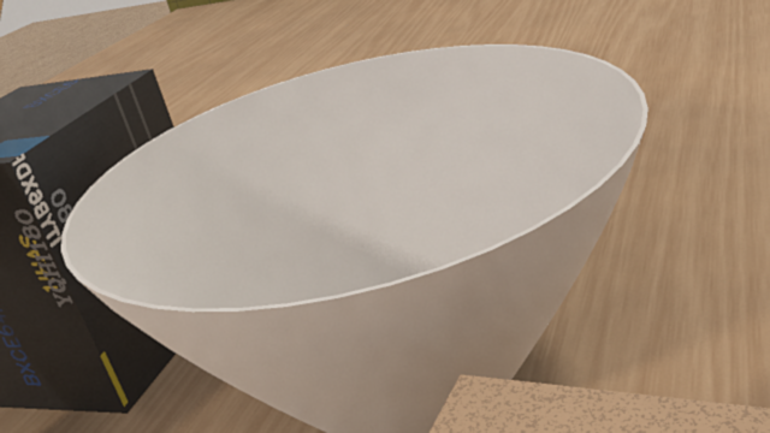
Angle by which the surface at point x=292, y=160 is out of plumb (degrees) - 29 deg
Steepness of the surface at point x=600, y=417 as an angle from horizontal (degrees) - 0 deg
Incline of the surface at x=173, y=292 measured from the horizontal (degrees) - 59 deg
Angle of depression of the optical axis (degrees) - 26 deg
